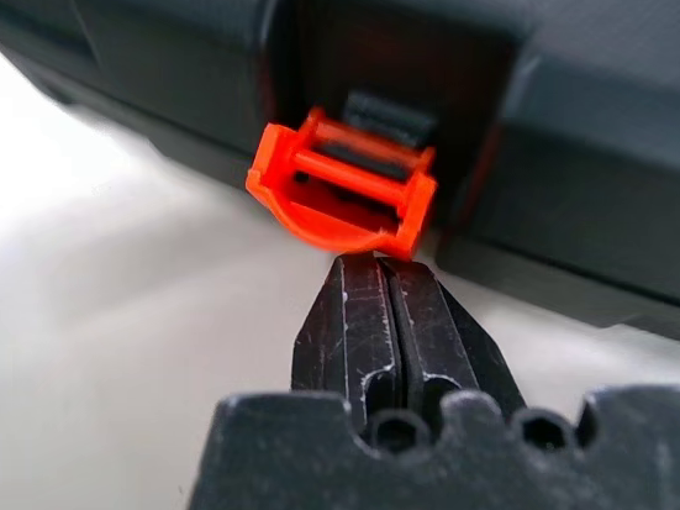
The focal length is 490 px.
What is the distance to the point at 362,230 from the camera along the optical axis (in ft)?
0.256

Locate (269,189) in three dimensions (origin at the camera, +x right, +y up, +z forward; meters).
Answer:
(-0.011, 0.010, 0.075)

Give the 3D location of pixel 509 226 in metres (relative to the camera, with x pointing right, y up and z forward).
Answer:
(0.027, 0.004, 0.077)

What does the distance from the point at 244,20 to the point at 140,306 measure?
2.72 inches

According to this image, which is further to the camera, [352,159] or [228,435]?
[352,159]

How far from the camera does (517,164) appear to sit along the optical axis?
0.067 metres

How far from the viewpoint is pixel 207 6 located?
68 mm

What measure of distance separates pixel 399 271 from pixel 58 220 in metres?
0.090

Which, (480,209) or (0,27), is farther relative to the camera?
(0,27)

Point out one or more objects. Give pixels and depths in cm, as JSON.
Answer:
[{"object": "small orange latch", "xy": [342, 187], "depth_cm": 8.3}]

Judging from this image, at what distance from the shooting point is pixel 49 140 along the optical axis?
132 millimetres

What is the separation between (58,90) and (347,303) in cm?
9.9

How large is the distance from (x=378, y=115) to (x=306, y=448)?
0.052 metres

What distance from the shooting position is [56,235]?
0.391 ft

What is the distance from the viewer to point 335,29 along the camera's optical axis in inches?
2.74

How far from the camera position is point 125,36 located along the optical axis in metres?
0.078

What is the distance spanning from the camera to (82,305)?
111 millimetres
